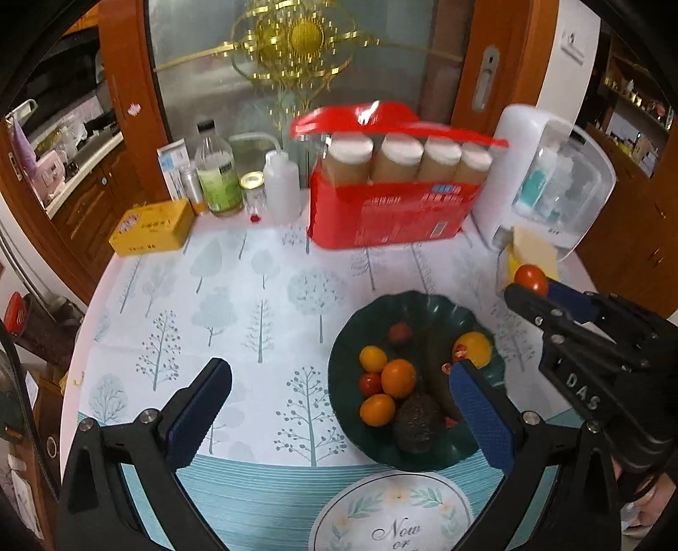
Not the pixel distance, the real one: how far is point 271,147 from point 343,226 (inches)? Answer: Around 8.4 in.
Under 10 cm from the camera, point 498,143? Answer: no
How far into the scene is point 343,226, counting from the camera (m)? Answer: I'd estimate 0.378 m.
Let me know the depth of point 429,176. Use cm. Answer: About 32.8 cm.
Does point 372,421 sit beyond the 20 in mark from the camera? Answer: no
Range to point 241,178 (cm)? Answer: About 45.0 cm.
